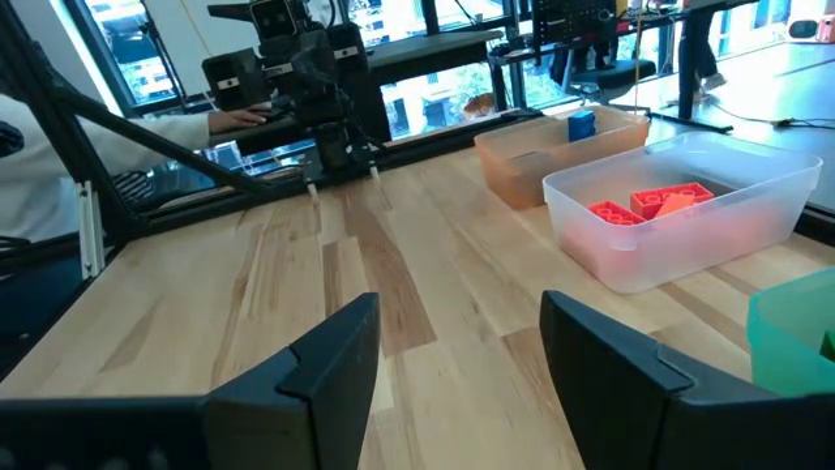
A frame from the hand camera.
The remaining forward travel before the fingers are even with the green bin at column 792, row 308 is 3.7 in.
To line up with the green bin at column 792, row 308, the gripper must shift right.
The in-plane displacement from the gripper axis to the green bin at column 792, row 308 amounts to 7.0 in to the right and 2.2 in down.
